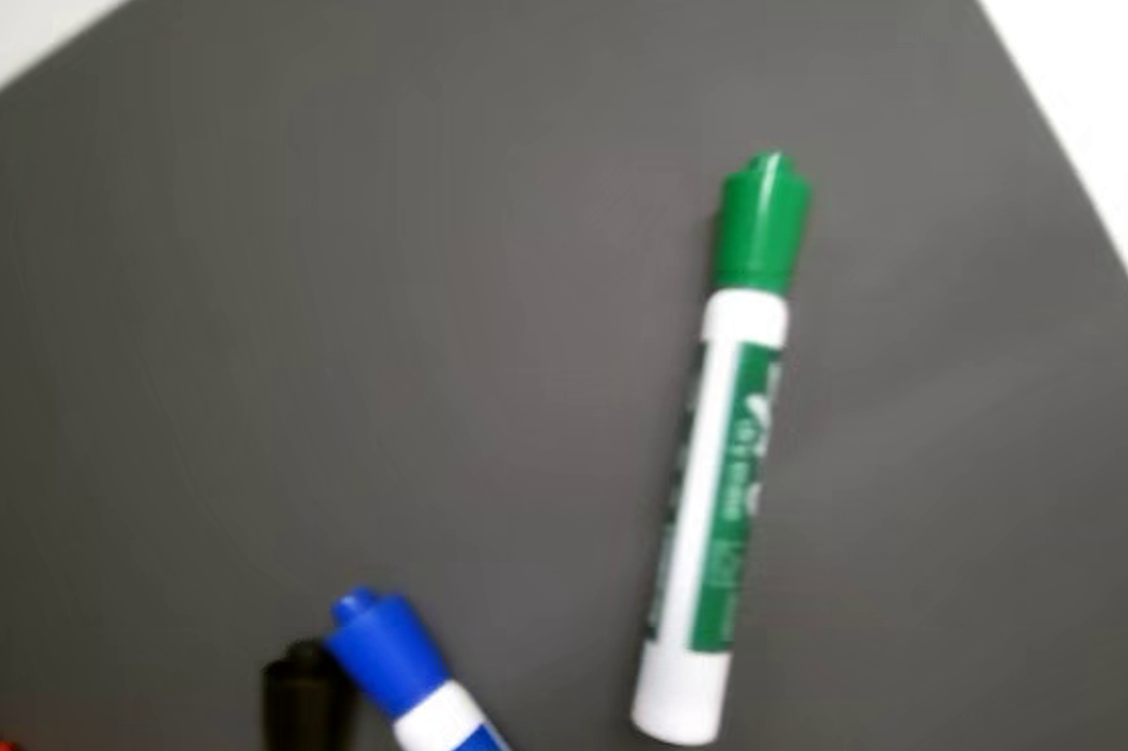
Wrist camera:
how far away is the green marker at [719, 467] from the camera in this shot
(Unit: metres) 0.155 metres
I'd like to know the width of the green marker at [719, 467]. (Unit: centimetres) 1.8 centimetres
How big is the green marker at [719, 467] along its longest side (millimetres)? 132 millimetres
